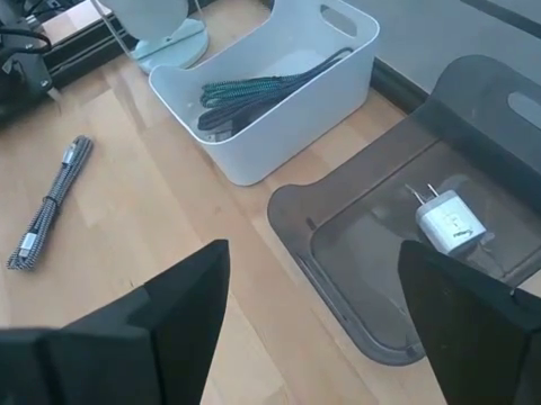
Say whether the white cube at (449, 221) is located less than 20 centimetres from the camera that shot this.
no
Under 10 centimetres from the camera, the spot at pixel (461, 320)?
yes
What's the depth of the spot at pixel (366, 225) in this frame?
31.7 centimetres
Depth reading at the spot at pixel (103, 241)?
37.0 centimetres
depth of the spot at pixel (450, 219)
26.7 centimetres
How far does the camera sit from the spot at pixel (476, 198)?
30.9 centimetres
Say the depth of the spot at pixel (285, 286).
31.7 centimetres
